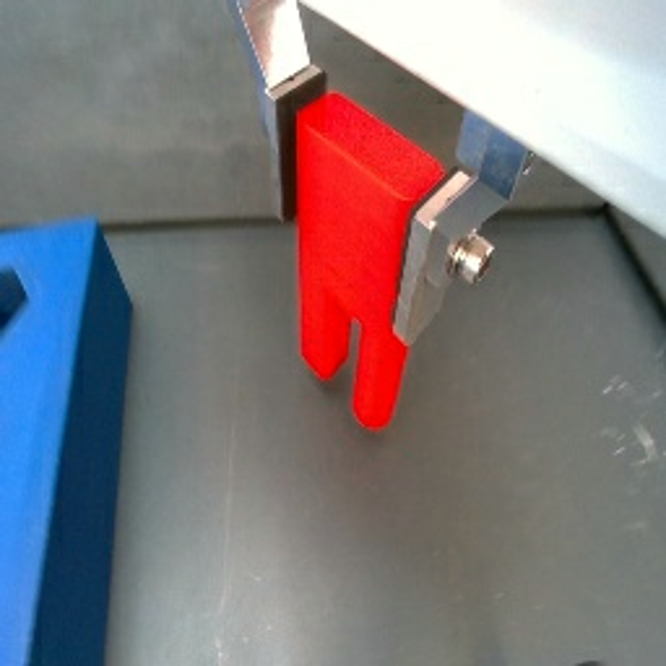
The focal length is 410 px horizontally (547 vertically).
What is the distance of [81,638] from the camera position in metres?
0.145

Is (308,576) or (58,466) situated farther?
(308,576)

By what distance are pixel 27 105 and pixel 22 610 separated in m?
0.247

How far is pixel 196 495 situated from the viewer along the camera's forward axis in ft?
0.625

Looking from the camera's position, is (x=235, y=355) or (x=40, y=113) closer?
(x=235, y=355)

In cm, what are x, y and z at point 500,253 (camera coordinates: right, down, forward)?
(11.6, -4.1, 26.9)

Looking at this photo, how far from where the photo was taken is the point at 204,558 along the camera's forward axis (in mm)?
177

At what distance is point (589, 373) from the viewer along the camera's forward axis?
22.3cm

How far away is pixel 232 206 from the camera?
0.275 metres

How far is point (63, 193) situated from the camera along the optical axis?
271 millimetres

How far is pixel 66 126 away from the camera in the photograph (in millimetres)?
265

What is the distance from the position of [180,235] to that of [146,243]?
0.023 meters

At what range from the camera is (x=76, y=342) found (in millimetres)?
172

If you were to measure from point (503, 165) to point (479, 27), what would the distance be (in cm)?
3.2

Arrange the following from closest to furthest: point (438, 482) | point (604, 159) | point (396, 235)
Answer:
point (604, 159) < point (396, 235) < point (438, 482)

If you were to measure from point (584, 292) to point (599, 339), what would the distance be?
0.028m

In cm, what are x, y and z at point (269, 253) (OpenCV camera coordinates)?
(-3.7, -4.1, 27.0)

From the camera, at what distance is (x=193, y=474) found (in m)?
0.196

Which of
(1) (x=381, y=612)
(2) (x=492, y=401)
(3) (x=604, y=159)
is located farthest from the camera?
(2) (x=492, y=401)

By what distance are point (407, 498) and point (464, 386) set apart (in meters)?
0.060

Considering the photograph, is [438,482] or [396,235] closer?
[396,235]

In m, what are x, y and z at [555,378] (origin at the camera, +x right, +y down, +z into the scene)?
(0.126, 0.018, 0.221)

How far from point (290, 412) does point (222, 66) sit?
0.575ft
